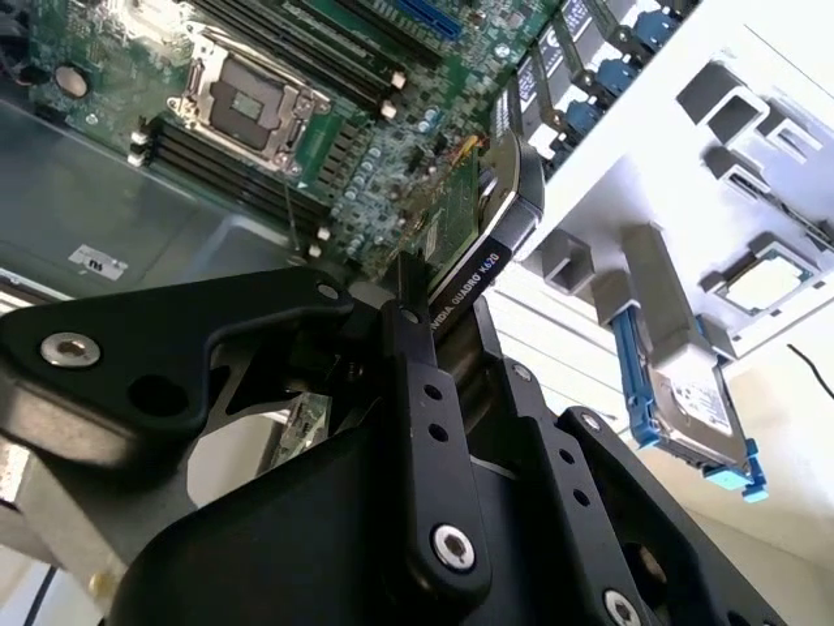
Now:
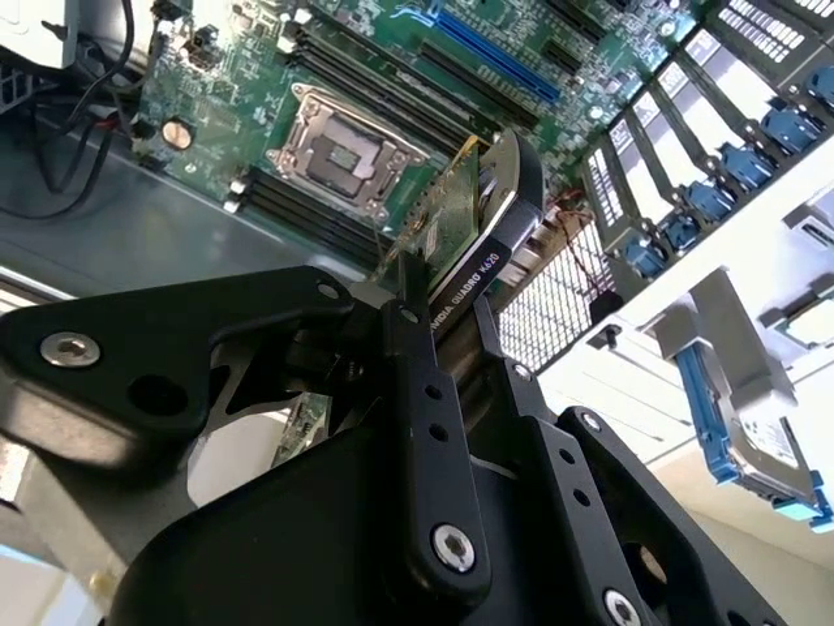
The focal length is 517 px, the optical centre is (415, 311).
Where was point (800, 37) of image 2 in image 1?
out of view
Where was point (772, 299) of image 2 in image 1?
[712, 262]
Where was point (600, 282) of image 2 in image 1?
hidden
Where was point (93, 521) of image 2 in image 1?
on the gripper
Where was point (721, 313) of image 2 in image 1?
[650, 272]
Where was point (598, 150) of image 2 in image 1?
[505, 93]
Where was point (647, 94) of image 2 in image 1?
[551, 29]
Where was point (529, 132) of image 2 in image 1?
[435, 74]
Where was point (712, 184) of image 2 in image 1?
[589, 101]
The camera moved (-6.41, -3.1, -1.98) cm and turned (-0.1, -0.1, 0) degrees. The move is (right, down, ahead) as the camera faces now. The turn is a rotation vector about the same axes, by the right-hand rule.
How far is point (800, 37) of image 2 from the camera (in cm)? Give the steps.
Match in image 1: out of view, so can't triangulate
Depth ~ 21.8 cm
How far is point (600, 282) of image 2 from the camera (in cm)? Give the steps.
Match in image 1: hidden, so can't triangulate
Depth ~ 29.7 cm
